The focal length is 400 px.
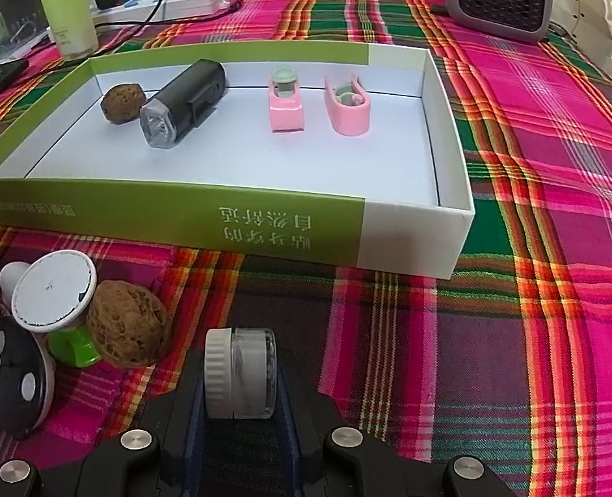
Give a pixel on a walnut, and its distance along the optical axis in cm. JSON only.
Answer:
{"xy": [128, 323], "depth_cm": 11.0}

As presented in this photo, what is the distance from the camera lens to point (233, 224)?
14.5cm

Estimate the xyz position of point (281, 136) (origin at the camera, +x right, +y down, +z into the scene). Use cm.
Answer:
(-1.2, -6.1, 21.4)

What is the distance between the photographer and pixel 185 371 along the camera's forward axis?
0.101 metres

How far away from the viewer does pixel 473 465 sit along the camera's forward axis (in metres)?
0.068

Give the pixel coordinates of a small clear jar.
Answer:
[239, 366]

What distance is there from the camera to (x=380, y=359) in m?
0.130

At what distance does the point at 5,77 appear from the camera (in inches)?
12.61

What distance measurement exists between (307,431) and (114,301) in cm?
7.2

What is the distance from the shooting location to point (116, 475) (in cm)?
6.0

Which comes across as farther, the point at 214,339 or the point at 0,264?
the point at 0,264

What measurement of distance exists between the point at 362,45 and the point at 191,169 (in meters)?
0.129

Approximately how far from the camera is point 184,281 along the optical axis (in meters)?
0.153

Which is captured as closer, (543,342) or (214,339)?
(214,339)

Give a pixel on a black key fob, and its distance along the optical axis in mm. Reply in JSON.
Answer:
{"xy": [14, 385], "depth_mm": 104}

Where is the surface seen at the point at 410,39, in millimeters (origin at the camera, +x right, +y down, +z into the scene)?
(103, -191, 326)

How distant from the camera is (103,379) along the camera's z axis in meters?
0.124

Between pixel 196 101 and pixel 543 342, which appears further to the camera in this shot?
pixel 196 101

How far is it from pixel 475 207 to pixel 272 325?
0.357 ft

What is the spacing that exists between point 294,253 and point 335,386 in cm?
5.3
